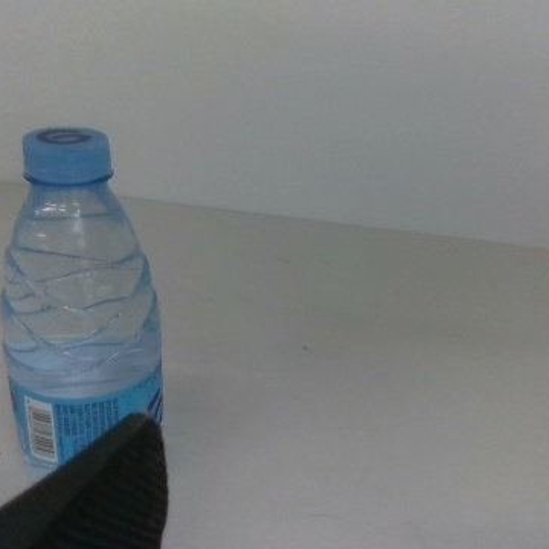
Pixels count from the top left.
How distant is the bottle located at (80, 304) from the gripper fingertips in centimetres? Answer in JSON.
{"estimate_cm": 19.4}
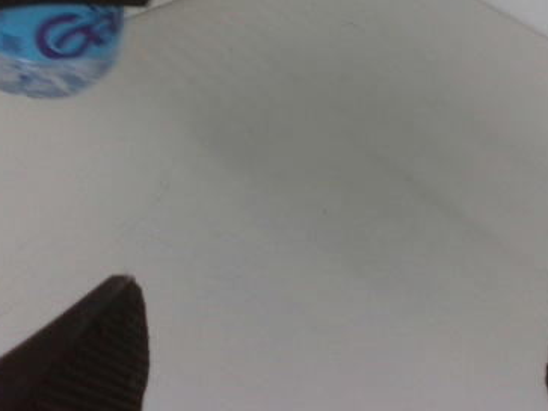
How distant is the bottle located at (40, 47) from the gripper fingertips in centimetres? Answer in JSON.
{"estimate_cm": 17.3}
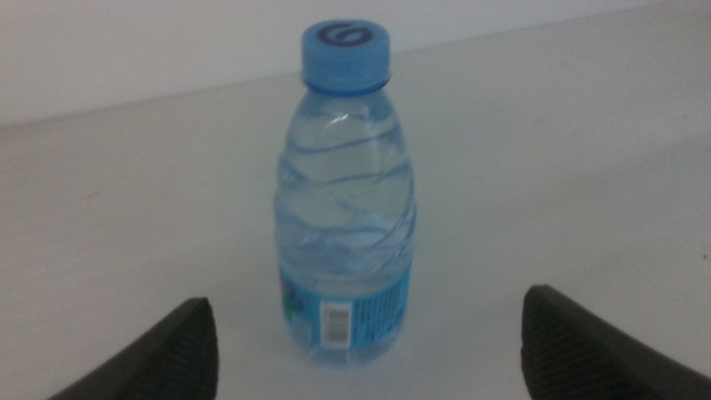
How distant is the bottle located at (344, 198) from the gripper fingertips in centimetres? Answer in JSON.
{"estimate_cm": 8.9}
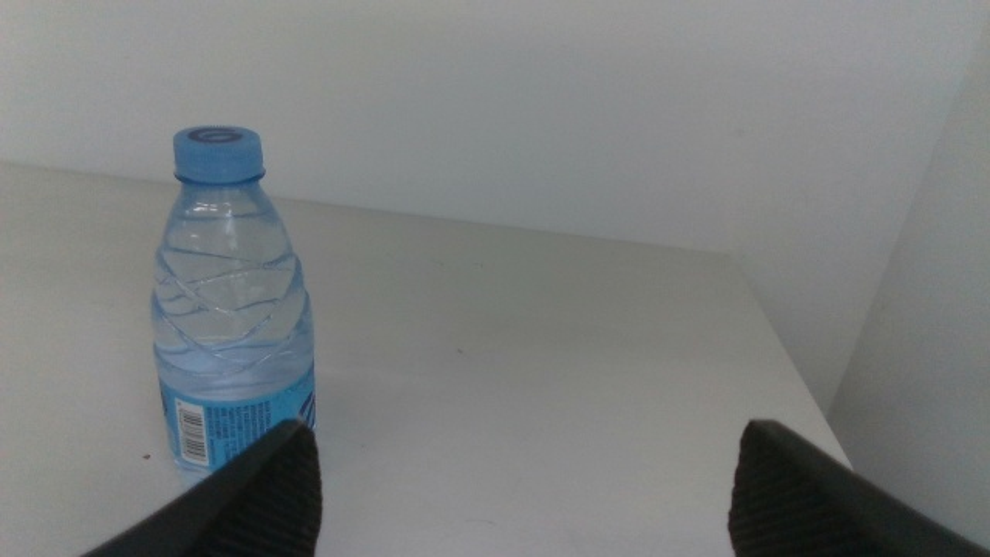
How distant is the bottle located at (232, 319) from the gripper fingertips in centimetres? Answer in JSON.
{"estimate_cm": 19.6}
